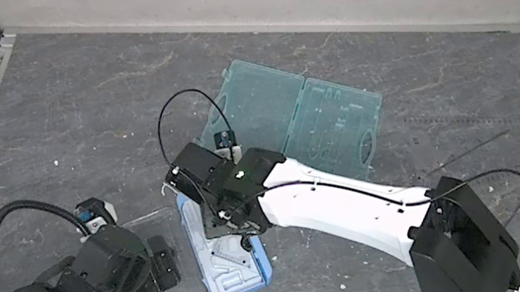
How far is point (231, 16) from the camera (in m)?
1.25
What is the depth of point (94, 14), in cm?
124.7
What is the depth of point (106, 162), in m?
1.03
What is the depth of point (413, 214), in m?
0.53
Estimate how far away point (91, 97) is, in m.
1.12
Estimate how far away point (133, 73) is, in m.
1.16
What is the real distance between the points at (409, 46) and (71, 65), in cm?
70.9
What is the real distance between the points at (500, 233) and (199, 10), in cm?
81.0
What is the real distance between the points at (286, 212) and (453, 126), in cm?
58.5
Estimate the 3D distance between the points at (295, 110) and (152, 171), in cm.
29.3
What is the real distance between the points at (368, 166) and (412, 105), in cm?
17.8
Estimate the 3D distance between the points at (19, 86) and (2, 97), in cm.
3.9
